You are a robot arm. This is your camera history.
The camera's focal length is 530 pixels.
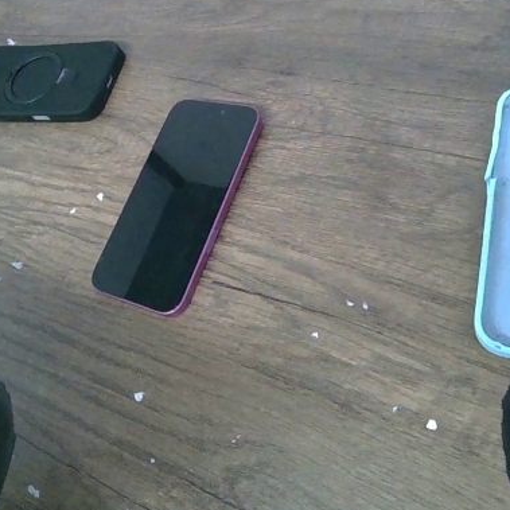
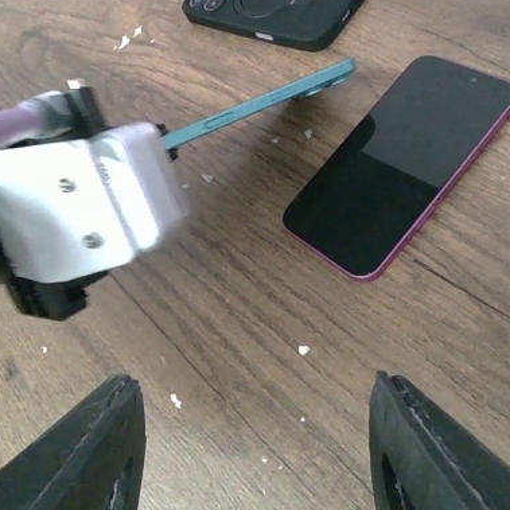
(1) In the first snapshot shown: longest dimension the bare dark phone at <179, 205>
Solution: 14.6 centimeters
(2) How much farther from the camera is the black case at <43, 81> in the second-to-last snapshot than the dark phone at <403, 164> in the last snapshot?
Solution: 13.0 centimeters
